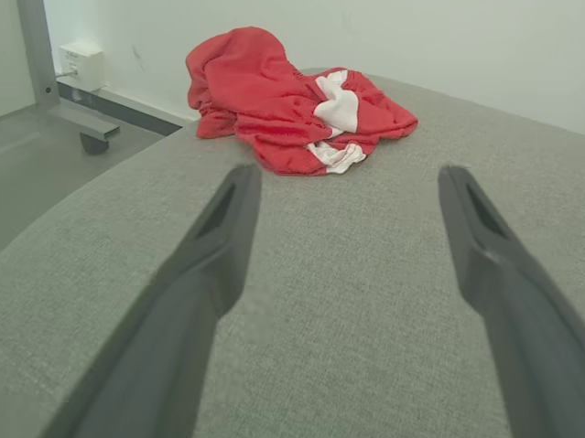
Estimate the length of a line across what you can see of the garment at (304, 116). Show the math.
True span ~ 19.7 cm
Endpoints: (186, 64), (374, 148)
Apparent span = sqrt((374 - 186)**2 + (148 - 64)**2) = 206 px
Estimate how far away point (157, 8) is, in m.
0.89
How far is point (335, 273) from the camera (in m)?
0.27
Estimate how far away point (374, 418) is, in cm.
21.1
